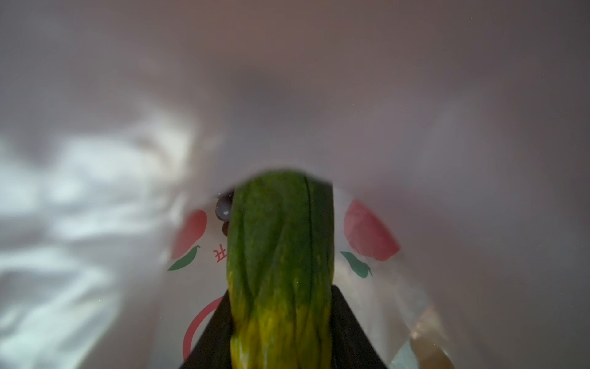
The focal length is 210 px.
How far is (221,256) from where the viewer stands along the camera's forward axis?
0.735 ft

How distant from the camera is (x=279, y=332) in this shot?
0.062 m

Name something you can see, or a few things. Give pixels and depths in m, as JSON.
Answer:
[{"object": "oblong green-to-orange toy fruit", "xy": [281, 229], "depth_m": 0.072}]

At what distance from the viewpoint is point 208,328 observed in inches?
2.51

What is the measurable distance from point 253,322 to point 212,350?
0.49 inches

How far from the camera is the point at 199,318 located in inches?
7.81

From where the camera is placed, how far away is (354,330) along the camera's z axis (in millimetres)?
63

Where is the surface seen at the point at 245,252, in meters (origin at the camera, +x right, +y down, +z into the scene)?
(-0.015, 0.023, 0.070)

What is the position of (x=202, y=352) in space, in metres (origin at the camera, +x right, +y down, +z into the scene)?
(-0.024, 0.045, 0.058)

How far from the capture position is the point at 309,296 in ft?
0.221

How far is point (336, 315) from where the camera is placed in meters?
0.070

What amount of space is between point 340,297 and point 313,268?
15mm

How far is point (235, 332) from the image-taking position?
6.7cm
